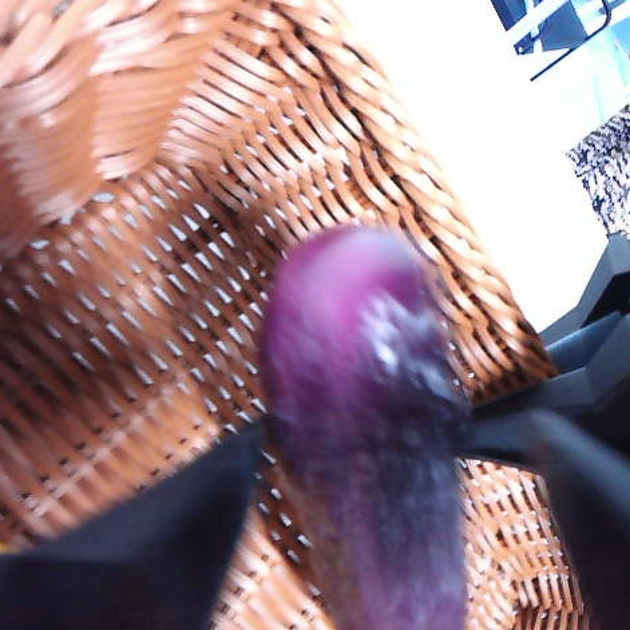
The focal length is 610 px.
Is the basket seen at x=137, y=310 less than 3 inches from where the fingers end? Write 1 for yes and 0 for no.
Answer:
0
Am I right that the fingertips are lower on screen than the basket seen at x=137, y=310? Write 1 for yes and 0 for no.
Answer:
1.
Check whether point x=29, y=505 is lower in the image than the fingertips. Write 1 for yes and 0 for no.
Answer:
1.
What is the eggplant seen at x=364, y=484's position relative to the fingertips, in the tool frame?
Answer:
Left 0.3 inches / down 0.2 inches / back 0.4 inches.
